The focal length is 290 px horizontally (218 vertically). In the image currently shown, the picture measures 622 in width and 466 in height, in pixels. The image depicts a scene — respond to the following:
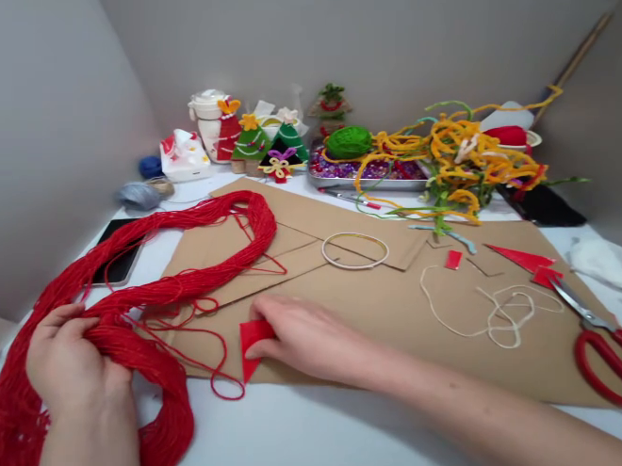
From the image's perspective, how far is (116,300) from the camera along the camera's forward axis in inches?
11.90

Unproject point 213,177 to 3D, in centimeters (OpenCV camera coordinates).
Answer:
(-20.9, -15.9, 59.4)

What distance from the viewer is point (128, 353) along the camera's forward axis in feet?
0.850

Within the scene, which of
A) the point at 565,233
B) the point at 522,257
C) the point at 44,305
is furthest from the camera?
the point at 565,233

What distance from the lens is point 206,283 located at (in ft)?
1.186

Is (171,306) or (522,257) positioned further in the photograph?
(522,257)

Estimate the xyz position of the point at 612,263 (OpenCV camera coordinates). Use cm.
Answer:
(39.6, 5.0, 44.4)

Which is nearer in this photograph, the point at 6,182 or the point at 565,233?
the point at 6,182

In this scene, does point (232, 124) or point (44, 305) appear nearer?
point (44, 305)

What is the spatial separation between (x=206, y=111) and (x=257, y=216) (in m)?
0.300

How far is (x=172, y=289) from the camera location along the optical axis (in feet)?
1.090

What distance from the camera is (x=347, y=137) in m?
0.557

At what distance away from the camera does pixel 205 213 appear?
471 millimetres

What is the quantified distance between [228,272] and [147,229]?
0.578 feet

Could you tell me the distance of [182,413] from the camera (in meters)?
0.286

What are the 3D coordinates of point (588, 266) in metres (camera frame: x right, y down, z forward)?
(0.362, 0.055, 0.438)

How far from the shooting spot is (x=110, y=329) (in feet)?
0.895

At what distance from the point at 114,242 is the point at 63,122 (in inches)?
10.26

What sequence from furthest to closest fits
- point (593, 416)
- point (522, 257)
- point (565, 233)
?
point (565, 233) > point (522, 257) > point (593, 416)

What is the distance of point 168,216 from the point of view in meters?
0.452

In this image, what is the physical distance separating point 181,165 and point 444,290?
20.69 inches

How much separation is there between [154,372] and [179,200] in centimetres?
38.2

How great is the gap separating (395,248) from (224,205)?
286mm
